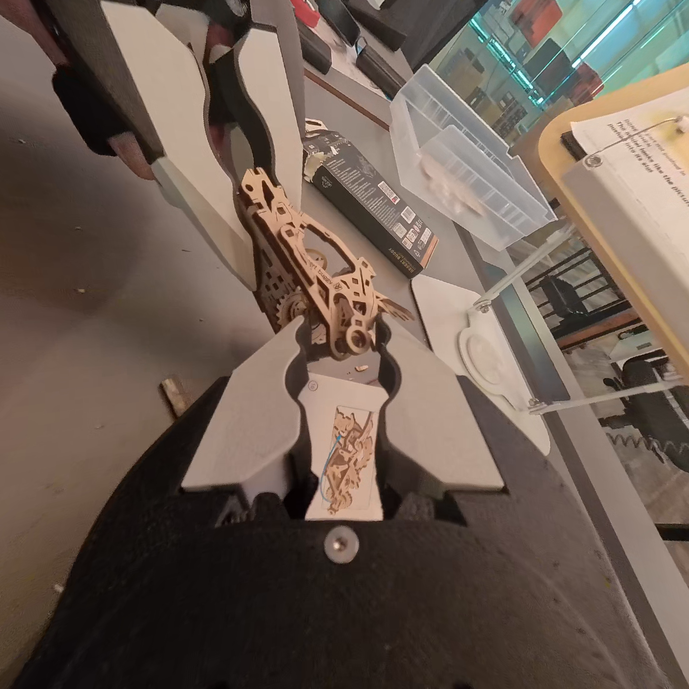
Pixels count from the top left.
the clipboard at pixel column 633, row 186 depth ... 22.2 cm
the model at pixel column 317, row 276 distance from the picture instruction sheet at pixel column 343, row 447 ... 10.9 cm
more remote of the model at pixel column 317, row 276 and the picture instruction sheet at pixel column 343, row 447 ... The picture instruction sheet
camera-nearest of the point at column 14, row 569 and the black product box at pixel column 372, row 208 ... The point at column 14, row 569
sensor-to-point at column 194, row 325 distance ... 18.1 cm
the point at column 168, row 219 distance from viewpoint ... 20.4 cm
distance from camera to the point at column 459, row 479 ... 6.4 cm
nearest to cam (the point at column 238, row 296|the point at column 280, row 106) ... The point at column 280, row 106
